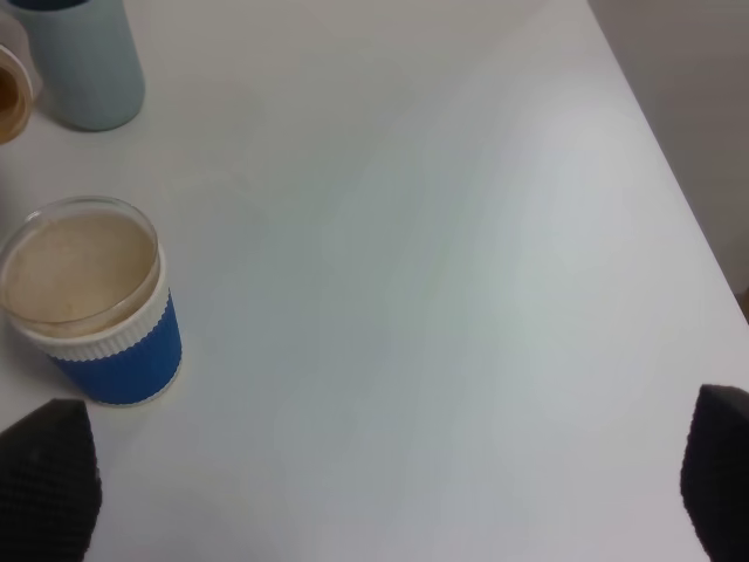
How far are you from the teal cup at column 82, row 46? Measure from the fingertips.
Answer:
412 mm.
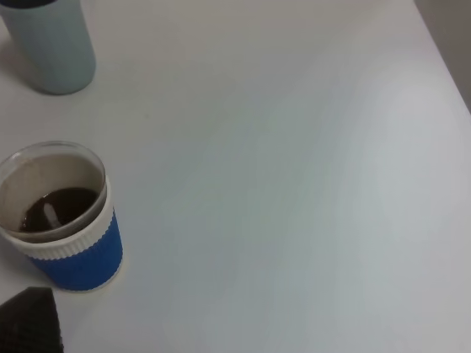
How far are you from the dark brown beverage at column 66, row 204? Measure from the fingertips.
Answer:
255 mm.
